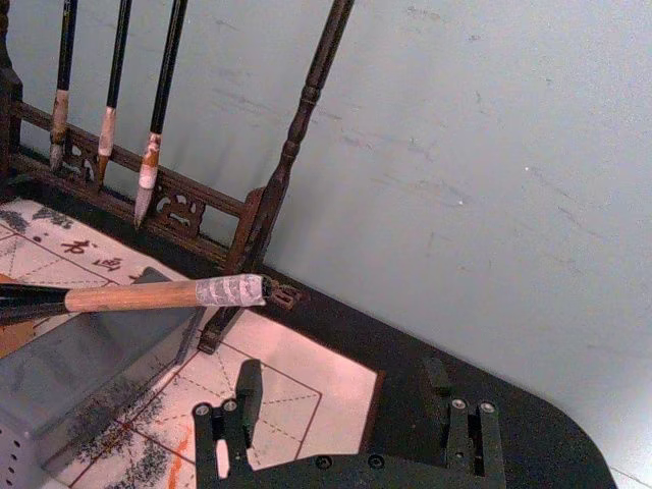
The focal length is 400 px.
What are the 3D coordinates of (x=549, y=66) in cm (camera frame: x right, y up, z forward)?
(18.5, 14.6, 32.5)

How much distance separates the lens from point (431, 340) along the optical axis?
1.446 ft

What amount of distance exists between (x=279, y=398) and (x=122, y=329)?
129 millimetres

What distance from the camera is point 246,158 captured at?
16.88 inches

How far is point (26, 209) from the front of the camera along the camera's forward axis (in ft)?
1.268

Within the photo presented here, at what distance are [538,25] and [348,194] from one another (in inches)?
8.35

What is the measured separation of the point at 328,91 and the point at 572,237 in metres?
0.264

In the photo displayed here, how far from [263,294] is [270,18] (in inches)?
11.77

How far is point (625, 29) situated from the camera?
30.3 cm

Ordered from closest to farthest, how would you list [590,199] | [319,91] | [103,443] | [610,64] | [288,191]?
1. [103,443]
2. [319,91]
3. [610,64]
4. [590,199]
5. [288,191]

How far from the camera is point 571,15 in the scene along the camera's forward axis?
0.309 meters

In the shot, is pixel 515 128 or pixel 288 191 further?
pixel 288 191

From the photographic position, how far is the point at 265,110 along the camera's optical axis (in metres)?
0.404

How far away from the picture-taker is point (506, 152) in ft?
1.170

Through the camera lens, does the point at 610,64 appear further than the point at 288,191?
No

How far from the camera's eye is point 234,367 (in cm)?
31.1

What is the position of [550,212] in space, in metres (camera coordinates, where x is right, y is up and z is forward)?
(0.208, 0.030, 0.365)

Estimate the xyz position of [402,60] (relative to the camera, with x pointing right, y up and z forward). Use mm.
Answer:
(70, 163, 353)

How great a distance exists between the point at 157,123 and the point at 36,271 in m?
0.162

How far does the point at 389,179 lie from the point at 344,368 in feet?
0.600

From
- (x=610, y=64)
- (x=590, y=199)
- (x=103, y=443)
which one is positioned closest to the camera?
(x=103, y=443)

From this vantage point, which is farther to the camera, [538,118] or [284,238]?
[284,238]

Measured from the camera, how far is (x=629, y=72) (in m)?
0.312
